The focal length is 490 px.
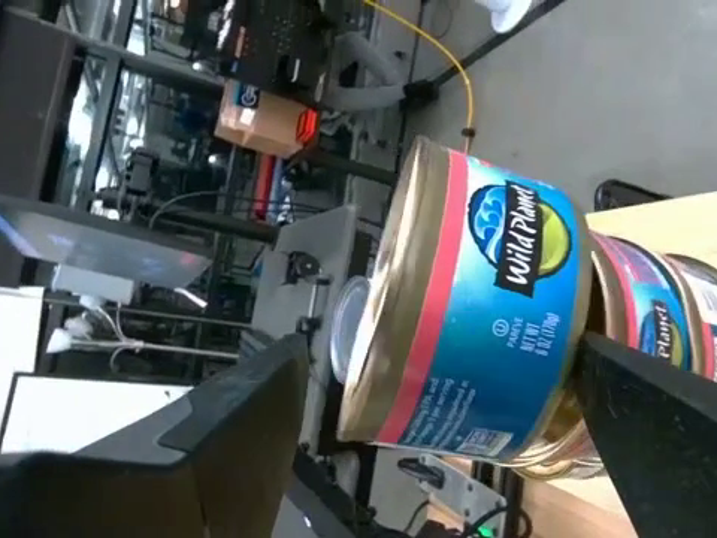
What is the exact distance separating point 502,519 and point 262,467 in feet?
1.803

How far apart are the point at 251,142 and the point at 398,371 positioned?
2.306 meters

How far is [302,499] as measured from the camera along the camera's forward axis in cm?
55.4

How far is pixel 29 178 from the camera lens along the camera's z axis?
2.903 meters

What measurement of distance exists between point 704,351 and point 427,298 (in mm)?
106

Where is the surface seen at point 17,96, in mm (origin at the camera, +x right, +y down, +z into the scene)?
(-1919, -975, 2902)

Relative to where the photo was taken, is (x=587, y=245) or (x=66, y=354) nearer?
(x=587, y=245)

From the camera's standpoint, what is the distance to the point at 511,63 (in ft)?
7.329

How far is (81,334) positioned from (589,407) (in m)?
3.322

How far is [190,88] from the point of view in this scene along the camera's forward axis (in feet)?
10.654

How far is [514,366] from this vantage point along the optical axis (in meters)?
0.098

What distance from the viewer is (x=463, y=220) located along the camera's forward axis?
0.099m

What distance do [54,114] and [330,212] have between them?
2.767m

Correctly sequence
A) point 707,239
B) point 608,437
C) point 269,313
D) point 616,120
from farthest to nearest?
point 616,120, point 269,313, point 707,239, point 608,437

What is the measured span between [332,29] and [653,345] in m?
2.300

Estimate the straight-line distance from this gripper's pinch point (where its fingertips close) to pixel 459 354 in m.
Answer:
0.011

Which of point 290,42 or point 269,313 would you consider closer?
point 269,313

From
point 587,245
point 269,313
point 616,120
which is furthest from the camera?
point 616,120

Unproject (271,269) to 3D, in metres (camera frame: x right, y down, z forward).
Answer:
(-0.214, 0.002, 1.238)

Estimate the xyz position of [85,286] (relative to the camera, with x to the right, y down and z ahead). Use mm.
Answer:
(-1520, 97, 2849)

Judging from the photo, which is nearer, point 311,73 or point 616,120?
point 616,120

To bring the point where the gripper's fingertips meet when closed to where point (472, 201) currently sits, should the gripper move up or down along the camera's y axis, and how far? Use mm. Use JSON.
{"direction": "up", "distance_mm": 33}

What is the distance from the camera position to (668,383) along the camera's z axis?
0.074 m

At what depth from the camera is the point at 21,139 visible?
290.1cm

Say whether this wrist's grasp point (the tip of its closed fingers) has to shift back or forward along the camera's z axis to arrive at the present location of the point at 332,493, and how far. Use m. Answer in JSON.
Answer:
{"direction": "forward", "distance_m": 0.445}

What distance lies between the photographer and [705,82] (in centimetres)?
130.7

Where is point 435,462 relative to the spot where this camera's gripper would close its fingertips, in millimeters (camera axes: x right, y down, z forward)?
(88, 251, 559)
